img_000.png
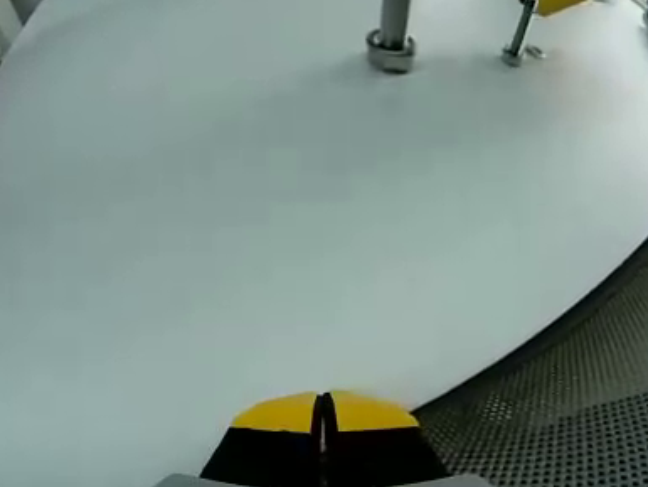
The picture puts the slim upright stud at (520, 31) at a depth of 21.3 centimetres.
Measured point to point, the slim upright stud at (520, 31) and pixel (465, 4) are 11.4 centimetres apart.
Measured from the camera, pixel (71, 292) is 15.5 centimetres away.
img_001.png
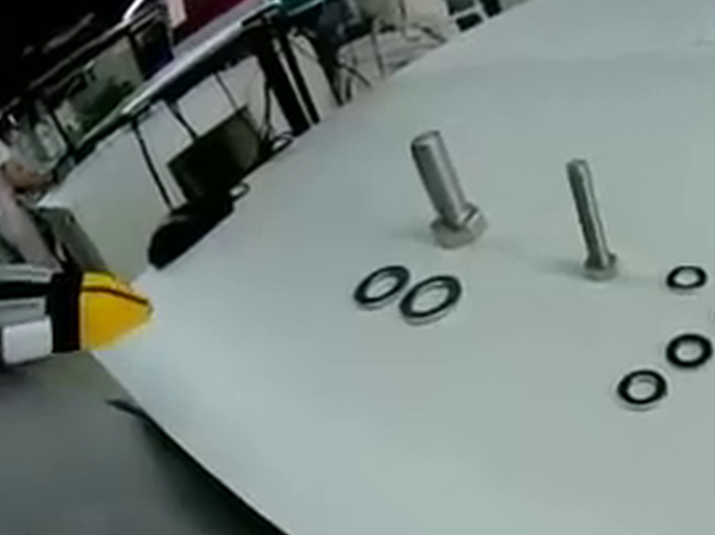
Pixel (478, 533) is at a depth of 17.6 centimetres.
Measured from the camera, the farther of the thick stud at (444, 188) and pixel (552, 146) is pixel (552, 146).
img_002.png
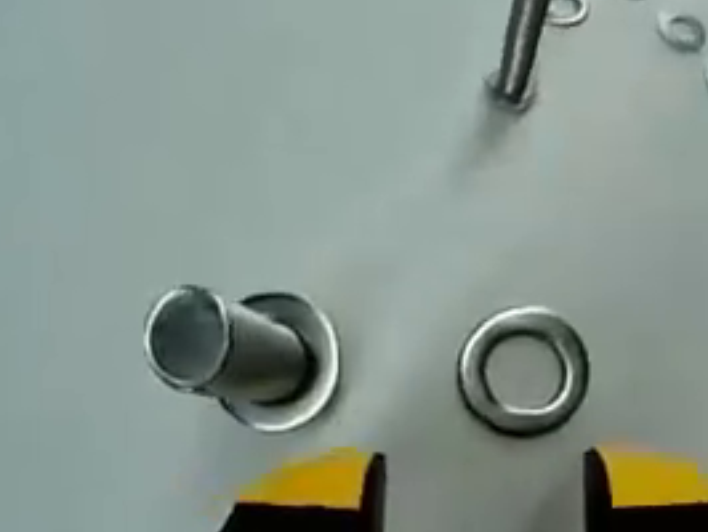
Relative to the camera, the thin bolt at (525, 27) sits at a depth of 13.1 centimetres.
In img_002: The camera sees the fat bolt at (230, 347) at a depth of 9.5 centimetres.
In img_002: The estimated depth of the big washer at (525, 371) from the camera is 15.1 centimetres.
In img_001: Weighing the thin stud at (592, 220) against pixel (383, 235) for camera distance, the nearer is the thin stud at (592, 220).
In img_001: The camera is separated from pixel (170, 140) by 245.4 centimetres.
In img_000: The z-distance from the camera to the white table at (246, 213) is 17.5 centimetres.
